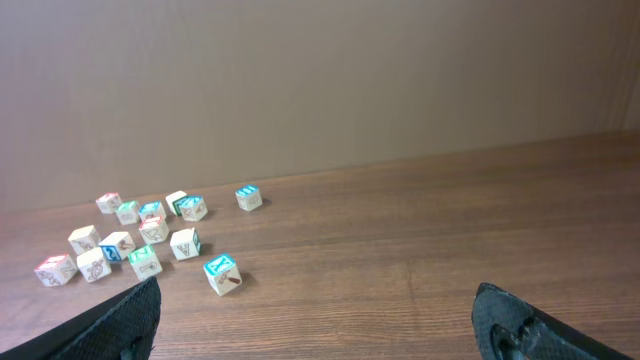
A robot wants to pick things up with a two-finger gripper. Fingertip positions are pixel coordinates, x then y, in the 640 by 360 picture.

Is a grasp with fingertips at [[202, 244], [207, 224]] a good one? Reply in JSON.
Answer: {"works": false, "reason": "finger_hits_object"}

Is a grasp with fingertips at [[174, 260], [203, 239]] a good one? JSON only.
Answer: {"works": true}

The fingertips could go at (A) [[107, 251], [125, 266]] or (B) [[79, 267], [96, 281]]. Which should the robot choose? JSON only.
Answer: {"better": "B", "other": "slips"}

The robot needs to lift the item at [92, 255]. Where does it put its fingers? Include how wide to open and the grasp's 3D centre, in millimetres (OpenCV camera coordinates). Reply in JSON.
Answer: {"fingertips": [[76, 272], [118, 266]], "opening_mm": 62, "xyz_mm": [-302, 124, 441]}

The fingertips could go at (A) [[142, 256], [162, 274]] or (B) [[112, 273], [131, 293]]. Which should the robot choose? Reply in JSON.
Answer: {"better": "A", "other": "misses"}

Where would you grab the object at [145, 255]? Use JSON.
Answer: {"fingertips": [[123, 276], [169, 254]]}

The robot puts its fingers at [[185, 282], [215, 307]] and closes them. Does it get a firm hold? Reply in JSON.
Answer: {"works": false, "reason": "slips"}

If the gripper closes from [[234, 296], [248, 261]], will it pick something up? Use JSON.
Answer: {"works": false, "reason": "slips"}

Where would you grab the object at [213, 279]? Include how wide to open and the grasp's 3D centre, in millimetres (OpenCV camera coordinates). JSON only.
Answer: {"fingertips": [[203, 290], [248, 275]], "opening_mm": 52, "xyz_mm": [-105, 120, 373]}

